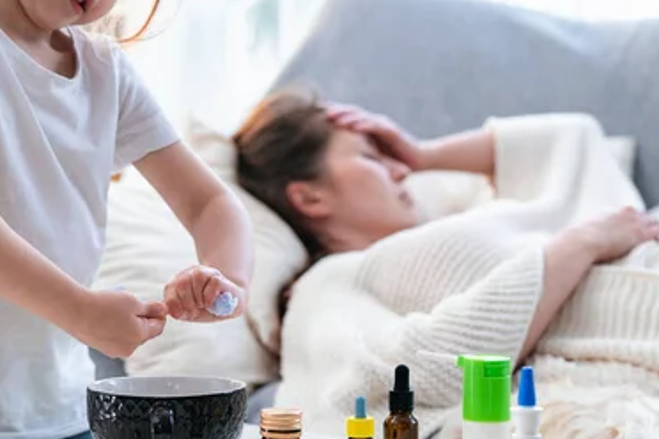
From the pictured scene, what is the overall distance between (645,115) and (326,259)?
22.3 inches

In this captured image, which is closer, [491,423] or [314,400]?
[491,423]

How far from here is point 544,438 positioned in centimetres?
144

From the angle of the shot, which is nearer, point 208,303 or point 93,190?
point 208,303

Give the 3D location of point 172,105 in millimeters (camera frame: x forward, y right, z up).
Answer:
(3085, -347, 253)

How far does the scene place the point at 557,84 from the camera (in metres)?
2.19

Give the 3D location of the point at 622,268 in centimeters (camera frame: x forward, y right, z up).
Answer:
(171, 36, -6)

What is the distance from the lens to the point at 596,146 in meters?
2.00

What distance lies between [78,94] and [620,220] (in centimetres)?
80

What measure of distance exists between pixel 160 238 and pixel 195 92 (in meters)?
1.24

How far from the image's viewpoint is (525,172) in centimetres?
206

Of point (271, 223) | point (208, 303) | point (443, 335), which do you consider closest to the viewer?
point (208, 303)

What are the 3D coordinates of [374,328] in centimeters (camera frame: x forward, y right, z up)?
(167, 5, -13)

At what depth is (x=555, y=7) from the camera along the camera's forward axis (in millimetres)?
2720

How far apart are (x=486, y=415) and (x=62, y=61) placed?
0.55 m

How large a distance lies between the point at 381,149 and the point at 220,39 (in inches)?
41.9

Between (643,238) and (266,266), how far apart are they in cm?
50

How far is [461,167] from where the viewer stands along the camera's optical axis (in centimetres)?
208

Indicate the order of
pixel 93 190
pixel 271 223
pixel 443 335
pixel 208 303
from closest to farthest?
pixel 208 303 → pixel 93 190 → pixel 443 335 → pixel 271 223

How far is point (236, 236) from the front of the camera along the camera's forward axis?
1.35 metres

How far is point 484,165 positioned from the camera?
6.80ft

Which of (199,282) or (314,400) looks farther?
(314,400)

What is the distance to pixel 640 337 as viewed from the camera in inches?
64.5
